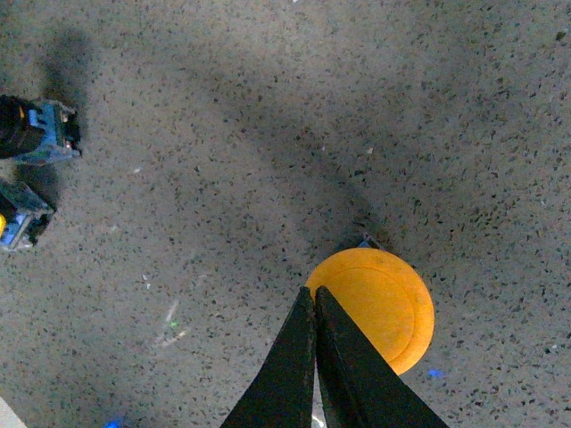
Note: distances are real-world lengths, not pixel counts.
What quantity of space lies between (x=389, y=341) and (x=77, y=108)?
0.21 meters

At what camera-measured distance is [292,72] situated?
0.571 feet

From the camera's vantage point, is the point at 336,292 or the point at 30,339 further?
the point at 30,339

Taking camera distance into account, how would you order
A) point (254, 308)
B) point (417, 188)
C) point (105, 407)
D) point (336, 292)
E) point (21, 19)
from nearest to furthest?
point (336, 292) < point (417, 188) < point (254, 308) < point (105, 407) < point (21, 19)

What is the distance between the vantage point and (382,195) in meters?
0.16

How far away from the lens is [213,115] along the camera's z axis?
0.613 feet

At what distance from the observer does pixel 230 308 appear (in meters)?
0.18

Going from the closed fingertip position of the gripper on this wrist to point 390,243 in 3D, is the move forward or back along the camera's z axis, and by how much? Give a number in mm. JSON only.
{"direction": "forward", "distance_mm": 61}

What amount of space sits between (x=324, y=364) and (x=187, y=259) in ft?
0.40

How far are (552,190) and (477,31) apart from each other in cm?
7.4

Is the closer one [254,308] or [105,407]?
[254,308]

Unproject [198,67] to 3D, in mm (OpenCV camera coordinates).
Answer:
(-47, -81, 190)

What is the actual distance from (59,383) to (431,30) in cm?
27.5

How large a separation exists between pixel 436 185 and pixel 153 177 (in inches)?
5.68

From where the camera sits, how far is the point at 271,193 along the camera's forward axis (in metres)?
0.18

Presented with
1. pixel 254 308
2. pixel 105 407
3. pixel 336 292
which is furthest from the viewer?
pixel 105 407

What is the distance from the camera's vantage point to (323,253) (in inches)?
6.71

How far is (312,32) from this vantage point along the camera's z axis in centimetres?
17.1

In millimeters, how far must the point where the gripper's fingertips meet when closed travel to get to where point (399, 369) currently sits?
30

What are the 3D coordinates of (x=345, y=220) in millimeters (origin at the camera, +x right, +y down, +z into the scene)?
(28, 1, 166)

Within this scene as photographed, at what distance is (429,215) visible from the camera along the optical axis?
0.510 ft

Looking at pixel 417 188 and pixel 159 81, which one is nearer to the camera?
pixel 417 188

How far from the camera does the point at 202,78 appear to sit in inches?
7.44

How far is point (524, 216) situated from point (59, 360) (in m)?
0.26

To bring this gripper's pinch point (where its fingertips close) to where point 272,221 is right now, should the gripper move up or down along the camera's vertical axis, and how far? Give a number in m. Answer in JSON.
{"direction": "up", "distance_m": 0.021}

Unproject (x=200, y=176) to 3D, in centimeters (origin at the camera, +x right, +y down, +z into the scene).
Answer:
(-4.5, -2.2, 18.8)

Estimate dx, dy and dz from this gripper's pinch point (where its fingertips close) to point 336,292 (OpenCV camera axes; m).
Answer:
(0.007, -0.001, 0.000)
